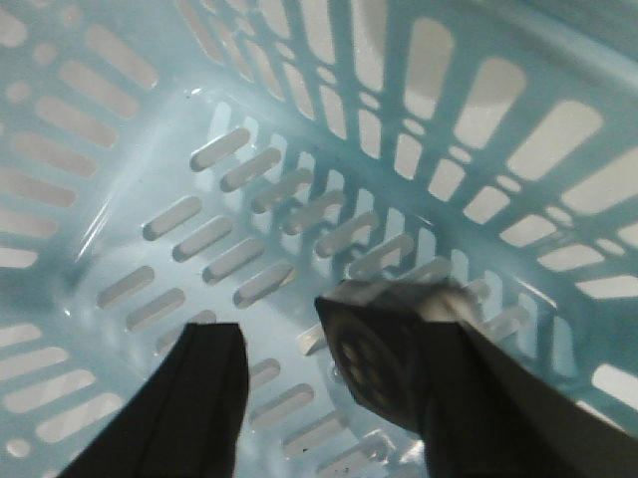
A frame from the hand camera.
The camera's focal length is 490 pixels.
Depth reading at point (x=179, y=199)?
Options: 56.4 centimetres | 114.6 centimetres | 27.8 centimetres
27.8 centimetres
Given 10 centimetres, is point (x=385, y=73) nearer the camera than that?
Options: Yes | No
No
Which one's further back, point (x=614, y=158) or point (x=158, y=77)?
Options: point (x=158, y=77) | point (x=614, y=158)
point (x=158, y=77)
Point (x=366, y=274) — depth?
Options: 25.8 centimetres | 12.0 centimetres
25.8 centimetres
